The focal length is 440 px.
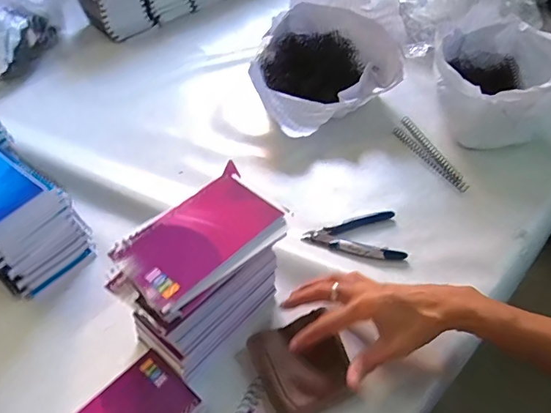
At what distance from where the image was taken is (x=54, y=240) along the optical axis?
0.515m

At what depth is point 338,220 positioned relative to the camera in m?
0.560

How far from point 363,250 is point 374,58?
0.376m

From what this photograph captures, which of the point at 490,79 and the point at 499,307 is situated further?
the point at 490,79

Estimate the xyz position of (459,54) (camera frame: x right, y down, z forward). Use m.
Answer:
(0.303, -0.250, 0.699)

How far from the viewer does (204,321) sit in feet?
1.427

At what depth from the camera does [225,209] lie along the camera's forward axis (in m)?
0.390

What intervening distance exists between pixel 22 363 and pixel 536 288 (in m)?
1.331

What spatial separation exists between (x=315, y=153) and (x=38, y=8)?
0.652 meters

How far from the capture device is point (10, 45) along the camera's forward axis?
2.694 ft

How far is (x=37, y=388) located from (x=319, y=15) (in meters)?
0.662

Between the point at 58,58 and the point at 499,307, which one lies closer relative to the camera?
the point at 499,307

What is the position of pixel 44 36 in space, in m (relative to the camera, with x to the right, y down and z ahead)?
(-0.461, -0.340, 0.903)

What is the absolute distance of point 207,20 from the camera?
1.021 meters

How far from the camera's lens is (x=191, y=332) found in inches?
16.85

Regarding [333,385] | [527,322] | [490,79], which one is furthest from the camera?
[490,79]

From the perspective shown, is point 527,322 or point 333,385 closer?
point 527,322

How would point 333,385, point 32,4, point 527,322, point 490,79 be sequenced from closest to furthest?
point 527,322, point 333,385, point 490,79, point 32,4

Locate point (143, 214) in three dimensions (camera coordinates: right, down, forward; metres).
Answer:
(-0.174, 0.010, 0.588)

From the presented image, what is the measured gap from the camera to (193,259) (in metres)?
0.365

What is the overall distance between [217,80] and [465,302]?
578 mm

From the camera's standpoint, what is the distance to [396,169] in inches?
24.18

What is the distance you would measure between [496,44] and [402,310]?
0.525 metres
